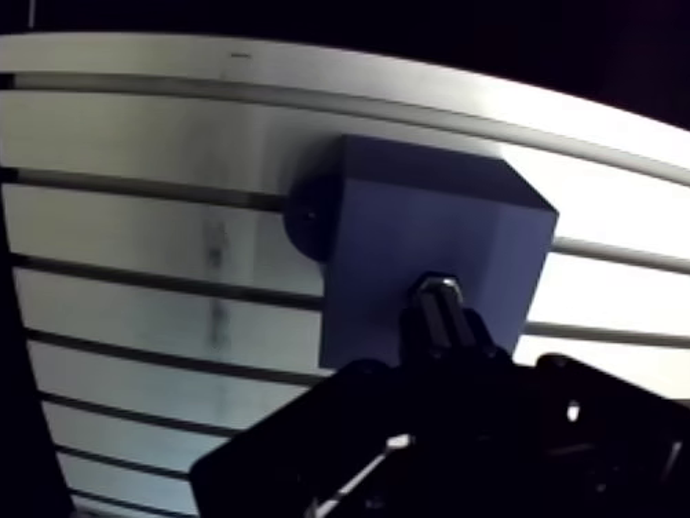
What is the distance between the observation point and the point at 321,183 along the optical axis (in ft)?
0.751

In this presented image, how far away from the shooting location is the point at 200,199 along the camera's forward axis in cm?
24.8

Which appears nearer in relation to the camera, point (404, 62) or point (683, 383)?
point (404, 62)

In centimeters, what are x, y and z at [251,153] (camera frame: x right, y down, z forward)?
(-4.2, -4.7, 23.3)

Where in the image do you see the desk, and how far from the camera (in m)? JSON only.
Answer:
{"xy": [149, 150], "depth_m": 0.231}

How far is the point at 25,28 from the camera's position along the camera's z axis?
0.668 feet

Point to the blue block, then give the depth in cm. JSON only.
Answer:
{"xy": [431, 234], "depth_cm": 17.4}

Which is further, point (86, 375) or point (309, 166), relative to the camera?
point (86, 375)

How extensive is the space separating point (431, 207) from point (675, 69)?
16.1 centimetres

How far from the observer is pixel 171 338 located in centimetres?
27.6

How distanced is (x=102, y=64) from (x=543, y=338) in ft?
0.876

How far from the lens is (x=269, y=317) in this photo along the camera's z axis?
27.0 cm

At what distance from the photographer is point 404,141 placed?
230 millimetres

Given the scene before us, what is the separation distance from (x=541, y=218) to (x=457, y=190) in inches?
1.21

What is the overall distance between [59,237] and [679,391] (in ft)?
1.292

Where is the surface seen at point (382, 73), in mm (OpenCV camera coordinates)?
(16, -80, 218)

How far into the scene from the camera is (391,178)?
17.4 centimetres

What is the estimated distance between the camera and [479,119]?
231 millimetres

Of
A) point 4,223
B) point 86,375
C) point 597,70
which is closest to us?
point 597,70
